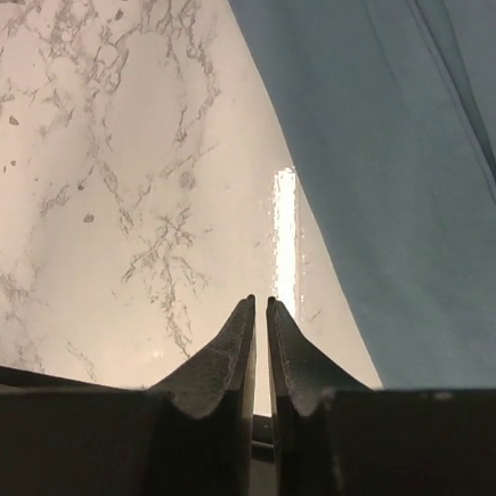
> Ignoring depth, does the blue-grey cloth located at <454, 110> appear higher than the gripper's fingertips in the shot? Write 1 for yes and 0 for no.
1
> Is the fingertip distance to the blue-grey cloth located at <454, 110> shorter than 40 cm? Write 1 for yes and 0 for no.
1
